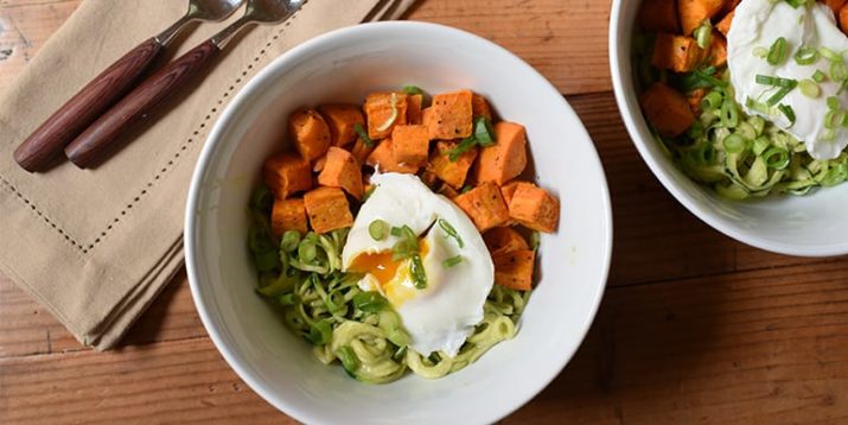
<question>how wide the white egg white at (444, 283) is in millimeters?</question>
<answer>~57 mm</answer>
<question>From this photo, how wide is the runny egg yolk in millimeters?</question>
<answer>~28 mm</answer>
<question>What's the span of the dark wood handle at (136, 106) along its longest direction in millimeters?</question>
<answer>~86 mm</answer>
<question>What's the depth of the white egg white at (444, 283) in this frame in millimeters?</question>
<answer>~528 mm</answer>
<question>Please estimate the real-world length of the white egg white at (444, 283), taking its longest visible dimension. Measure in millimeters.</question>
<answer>~83 mm</answer>
